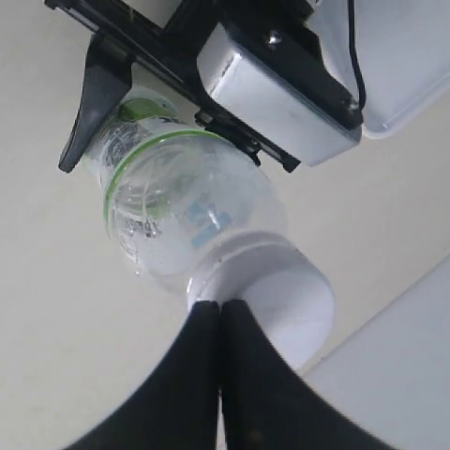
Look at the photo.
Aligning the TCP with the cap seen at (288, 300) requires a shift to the right.
